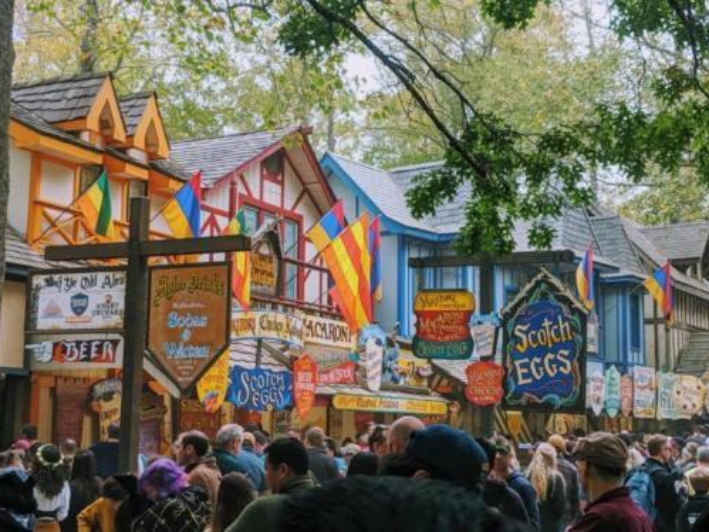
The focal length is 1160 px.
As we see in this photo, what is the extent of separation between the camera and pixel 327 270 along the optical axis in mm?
22725

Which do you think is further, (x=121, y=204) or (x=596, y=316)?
(x=596, y=316)

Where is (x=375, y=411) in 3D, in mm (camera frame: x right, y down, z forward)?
(455, 3104, 24731)

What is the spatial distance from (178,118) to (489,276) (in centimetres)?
2470

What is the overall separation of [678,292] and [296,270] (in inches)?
757

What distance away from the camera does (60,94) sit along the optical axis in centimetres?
2076

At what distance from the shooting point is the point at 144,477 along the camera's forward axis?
683cm

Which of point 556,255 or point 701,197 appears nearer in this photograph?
point 556,255

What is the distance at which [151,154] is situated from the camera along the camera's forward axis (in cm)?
2146

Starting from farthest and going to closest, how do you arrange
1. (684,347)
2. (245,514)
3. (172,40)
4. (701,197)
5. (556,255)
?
(684,347) → (701,197) → (172,40) → (556,255) → (245,514)

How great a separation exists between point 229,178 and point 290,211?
249 centimetres

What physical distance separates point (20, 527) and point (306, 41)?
514 cm

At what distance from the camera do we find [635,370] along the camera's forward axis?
3004 centimetres

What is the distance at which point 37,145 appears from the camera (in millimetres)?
18676

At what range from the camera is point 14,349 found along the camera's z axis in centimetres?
1771

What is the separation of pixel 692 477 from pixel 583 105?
2292cm

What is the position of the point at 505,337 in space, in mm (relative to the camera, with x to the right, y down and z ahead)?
(1796, 856, 13819)

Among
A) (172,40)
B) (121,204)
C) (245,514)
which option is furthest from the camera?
(121,204)

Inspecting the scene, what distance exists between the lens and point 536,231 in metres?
11.2

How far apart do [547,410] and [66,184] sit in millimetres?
10176

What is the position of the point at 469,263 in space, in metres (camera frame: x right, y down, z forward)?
(1.35, -0.03, 13.62)

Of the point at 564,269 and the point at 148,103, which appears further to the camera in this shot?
the point at 564,269

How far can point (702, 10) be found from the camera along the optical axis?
10.7 meters
